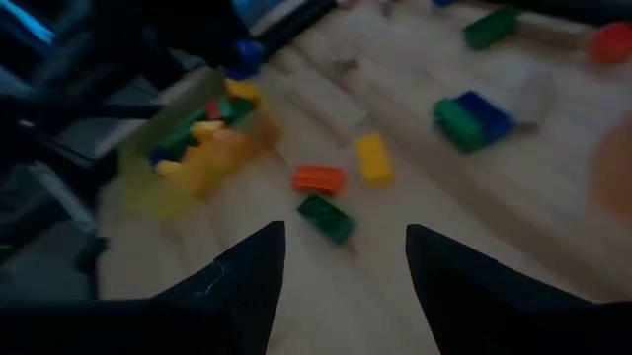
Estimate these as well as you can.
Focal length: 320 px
A person stands opposite the camera, facing it. Is 'reach right from the yellow block at pixel 376,169' the right advice for getting the small blue block at pixel 495,119?
(a) no
(b) yes
(a)
If the aim is to nudge the yellow block at pixel 376,169 so it ends up nearer the small blue block at pixel 495,119, should the gripper contact the yellow block at pixel 376,169 on its right or left side from the camera's perspective?
(a) right
(b) left
(b)
Measuring the green brick at pixel 457,123's sideways offset from the gripper along the camera's left-to-right axis, is it positive or negative?
(a) positive
(b) negative
(a)
